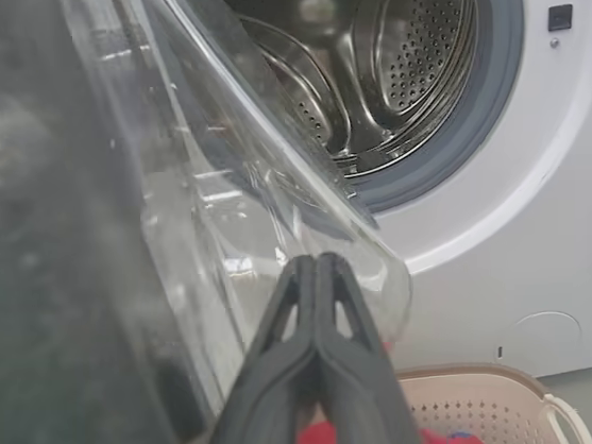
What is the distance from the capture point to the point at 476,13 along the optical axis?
48.3cm

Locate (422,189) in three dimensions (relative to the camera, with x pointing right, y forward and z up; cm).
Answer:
(13.4, 54.5, 3.4)

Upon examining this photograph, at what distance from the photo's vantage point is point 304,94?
84.5cm

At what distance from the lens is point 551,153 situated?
517 millimetres

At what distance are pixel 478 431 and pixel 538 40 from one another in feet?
1.39

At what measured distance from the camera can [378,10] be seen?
809 millimetres

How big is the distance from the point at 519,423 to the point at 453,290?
0.518ft

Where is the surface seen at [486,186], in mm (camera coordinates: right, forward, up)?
(203, 543, 38)

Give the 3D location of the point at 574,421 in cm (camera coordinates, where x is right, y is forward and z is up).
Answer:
(24.8, 43.9, -17.9)

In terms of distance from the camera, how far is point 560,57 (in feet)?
1.58

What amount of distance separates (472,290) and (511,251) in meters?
0.06

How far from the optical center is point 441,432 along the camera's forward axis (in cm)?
58.6

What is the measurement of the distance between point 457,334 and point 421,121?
26.0 cm

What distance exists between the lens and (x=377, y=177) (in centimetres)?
55.7

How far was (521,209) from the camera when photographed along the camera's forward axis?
1.758 ft

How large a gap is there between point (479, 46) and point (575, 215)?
21.0cm

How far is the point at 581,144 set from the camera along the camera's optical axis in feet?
1.64
